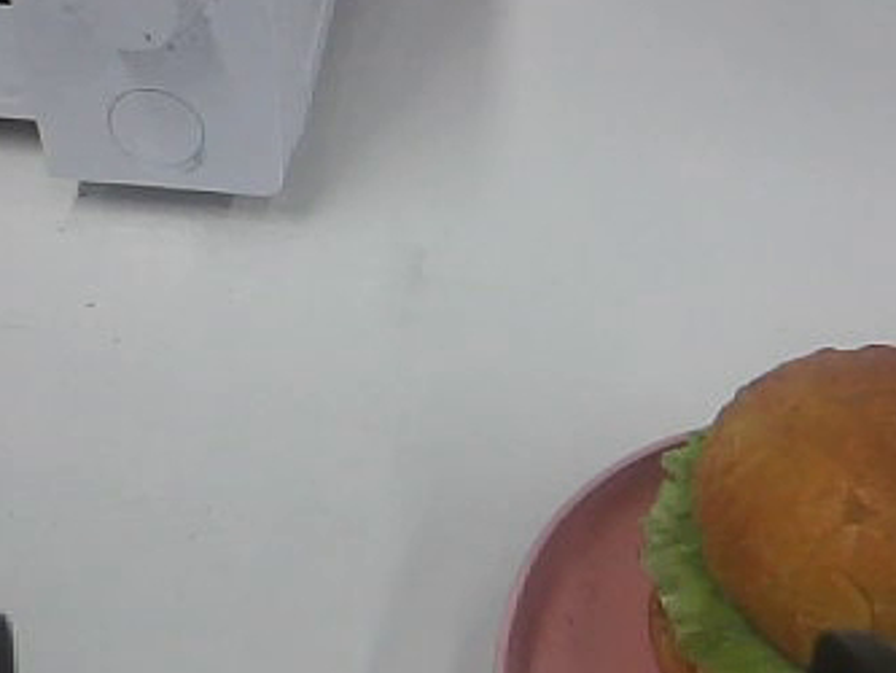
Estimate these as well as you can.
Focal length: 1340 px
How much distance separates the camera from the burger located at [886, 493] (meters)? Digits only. 0.313
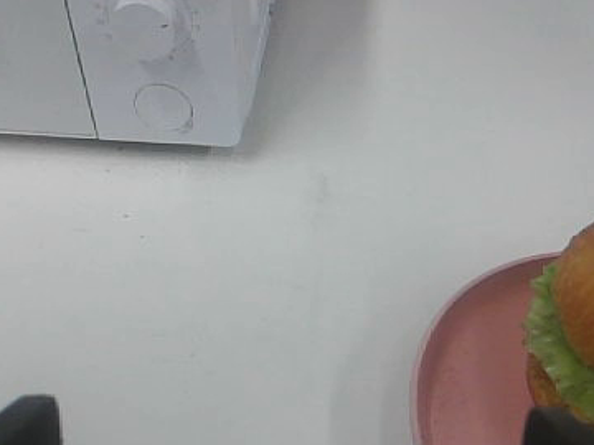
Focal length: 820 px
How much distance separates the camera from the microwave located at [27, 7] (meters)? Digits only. 0.455
